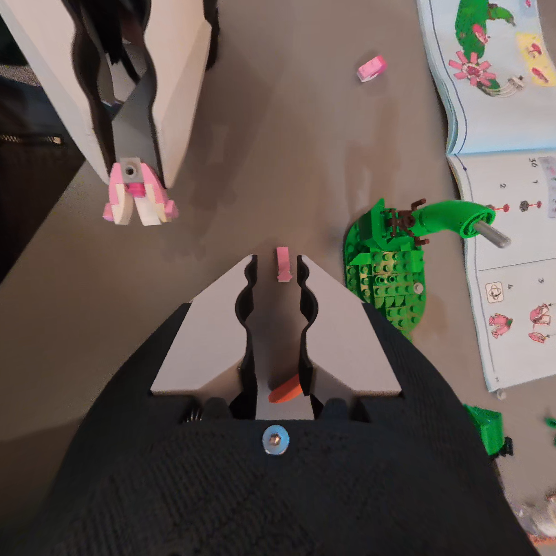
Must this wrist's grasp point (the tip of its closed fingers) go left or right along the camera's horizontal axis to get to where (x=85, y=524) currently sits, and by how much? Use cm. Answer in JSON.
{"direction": "left", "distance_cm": 3.2}

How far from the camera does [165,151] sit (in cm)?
9.8

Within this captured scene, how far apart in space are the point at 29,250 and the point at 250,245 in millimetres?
133

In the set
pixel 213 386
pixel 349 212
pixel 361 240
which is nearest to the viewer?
pixel 213 386

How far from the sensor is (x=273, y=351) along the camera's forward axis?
162mm

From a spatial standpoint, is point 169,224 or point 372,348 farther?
point 169,224

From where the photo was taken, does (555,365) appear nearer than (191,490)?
No

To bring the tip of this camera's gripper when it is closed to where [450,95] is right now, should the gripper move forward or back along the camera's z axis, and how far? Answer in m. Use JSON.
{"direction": "forward", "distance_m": 0.032}

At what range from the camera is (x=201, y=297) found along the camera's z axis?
99 millimetres

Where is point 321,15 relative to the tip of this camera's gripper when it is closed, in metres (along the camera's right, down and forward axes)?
(0.034, -0.193, 0.030)

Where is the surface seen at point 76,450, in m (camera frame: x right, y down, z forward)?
(-0.045, 0.039, 0.052)

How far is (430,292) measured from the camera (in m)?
0.185

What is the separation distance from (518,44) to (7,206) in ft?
1.620

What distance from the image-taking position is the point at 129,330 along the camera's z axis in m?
0.147

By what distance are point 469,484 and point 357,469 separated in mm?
23

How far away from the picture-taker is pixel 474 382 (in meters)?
0.186

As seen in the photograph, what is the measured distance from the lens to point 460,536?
3.8cm

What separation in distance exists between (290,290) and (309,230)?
4.6 cm

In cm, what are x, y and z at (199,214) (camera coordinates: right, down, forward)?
(-5.3, -4.3, 15.9)

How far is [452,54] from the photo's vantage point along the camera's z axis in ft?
0.647

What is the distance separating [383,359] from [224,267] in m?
0.117

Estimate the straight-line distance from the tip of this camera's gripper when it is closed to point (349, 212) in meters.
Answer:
0.070

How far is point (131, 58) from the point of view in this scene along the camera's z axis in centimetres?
19.6

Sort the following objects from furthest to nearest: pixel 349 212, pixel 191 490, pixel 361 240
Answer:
pixel 349 212, pixel 361 240, pixel 191 490

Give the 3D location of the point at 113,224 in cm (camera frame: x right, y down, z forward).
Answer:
(-10.6, -3.4, 14.9)

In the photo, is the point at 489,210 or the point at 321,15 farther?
the point at 321,15

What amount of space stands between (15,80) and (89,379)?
301 mm
